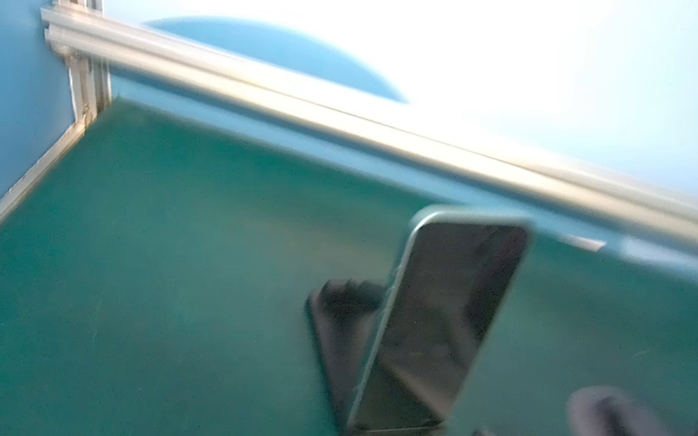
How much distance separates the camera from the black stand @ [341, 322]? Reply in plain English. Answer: The camera is separated from the black stand @ [341, 322] by 0.333 metres.
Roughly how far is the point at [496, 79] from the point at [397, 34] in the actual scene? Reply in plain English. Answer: Taking depth into account, the point at [496, 79] and the point at [397, 34] are 0.103 metres apart.
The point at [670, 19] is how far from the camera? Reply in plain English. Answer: The distance between the camera and the point at [670, 19] comes out to 0.398 metres.
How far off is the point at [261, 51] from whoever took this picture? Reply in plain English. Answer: The range from the camera to the point at [261, 51] is 0.414 metres.
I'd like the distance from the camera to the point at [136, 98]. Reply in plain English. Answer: The point at [136, 98] appears at a camera distance of 0.435 metres.
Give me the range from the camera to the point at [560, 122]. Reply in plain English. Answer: The point at [560, 122] sits 0.456 metres from the camera.
